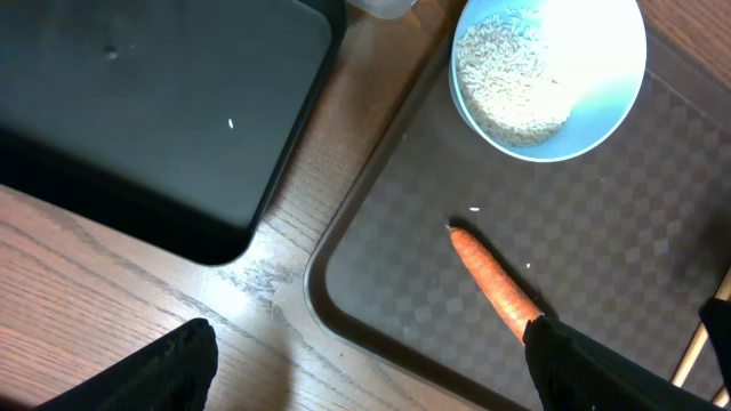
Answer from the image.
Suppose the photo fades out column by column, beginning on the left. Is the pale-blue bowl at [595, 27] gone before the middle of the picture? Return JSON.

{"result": "no"}

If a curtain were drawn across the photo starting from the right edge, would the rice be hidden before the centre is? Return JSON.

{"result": "yes"}

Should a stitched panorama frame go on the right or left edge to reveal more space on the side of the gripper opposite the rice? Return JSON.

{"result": "left"}

